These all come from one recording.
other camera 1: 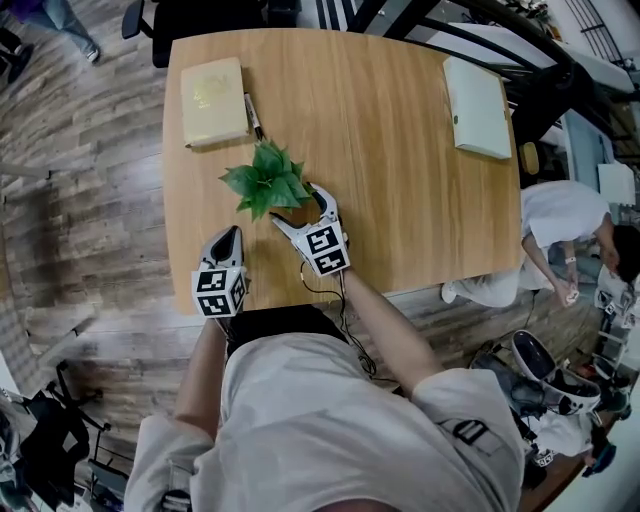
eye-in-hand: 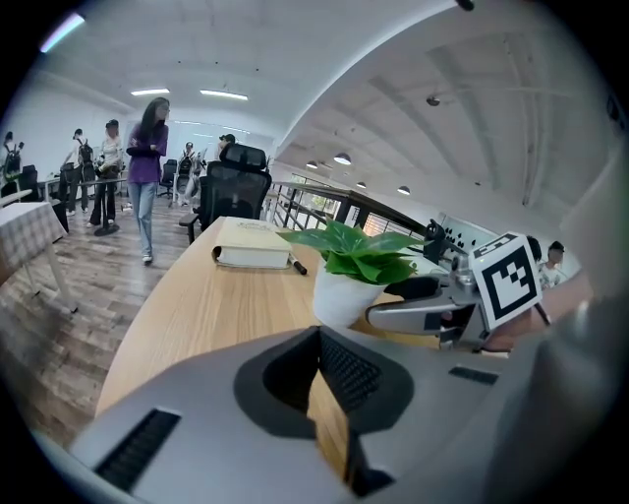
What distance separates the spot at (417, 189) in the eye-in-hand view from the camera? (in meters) about 5.12 meters
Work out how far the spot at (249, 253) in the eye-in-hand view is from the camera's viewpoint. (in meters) about 0.28 meters
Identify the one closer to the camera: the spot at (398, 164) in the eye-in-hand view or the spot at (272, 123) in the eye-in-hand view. the spot at (272, 123) in the eye-in-hand view
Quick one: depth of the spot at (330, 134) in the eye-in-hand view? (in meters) about 4.49 meters
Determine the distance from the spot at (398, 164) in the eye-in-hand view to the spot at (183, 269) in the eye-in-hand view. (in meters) about 6.86 meters
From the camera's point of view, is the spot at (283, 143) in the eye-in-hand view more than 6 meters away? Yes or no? no
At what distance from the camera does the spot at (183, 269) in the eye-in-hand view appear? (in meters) about 0.21 meters
